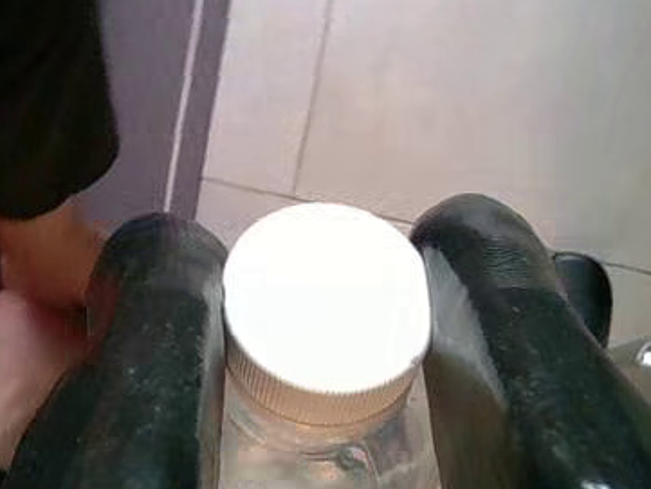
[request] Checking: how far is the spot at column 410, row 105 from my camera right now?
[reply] 63.0cm.
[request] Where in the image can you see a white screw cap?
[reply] column 321, row 307
